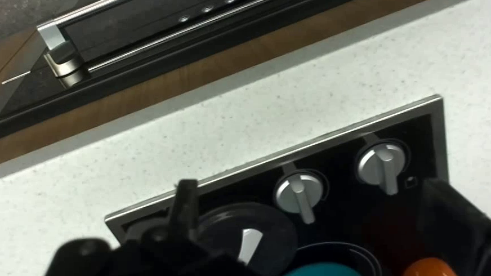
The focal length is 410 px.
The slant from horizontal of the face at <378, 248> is 0°.
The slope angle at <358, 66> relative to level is 0°.
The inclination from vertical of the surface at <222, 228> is 86°.
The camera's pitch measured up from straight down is 32°.
